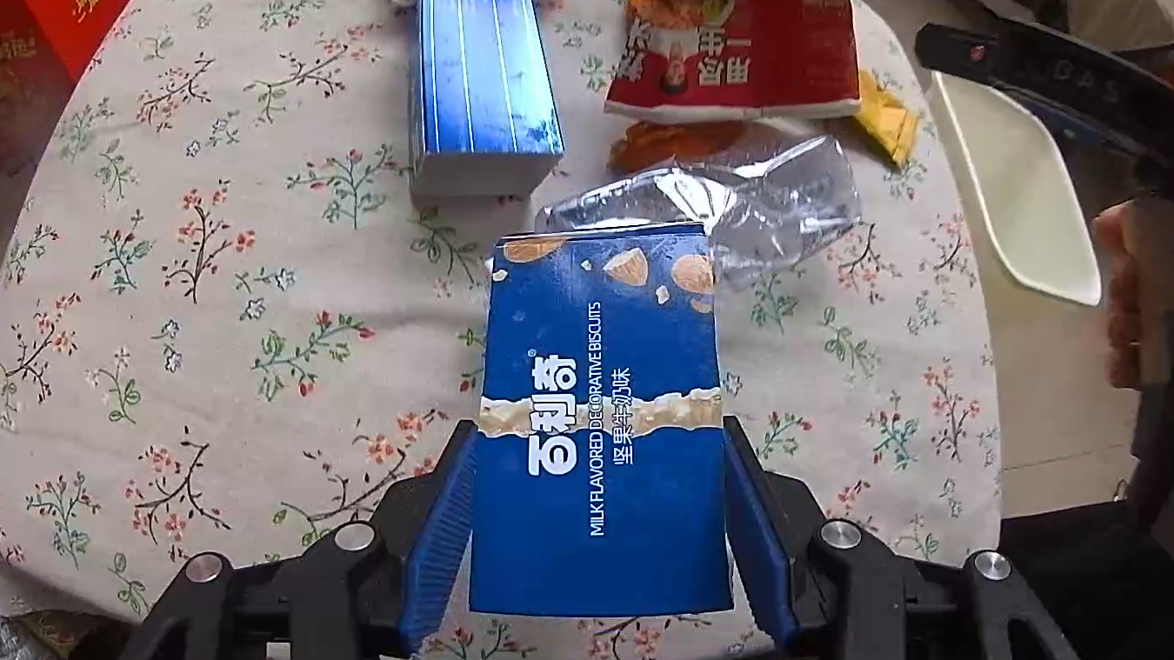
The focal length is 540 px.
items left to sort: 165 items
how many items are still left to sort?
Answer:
165 items
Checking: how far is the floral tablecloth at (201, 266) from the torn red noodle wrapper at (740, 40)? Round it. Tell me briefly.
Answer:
They're about 30 centimetres apart.
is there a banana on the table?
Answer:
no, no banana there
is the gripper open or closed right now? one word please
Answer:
open
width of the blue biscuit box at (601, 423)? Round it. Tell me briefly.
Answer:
Around 5 centimetres, I'd say.
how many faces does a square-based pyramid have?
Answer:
five faces
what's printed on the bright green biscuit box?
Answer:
the biscuit box is actually blue, and it says milk flavored decorative biscuits along with some chinese text.
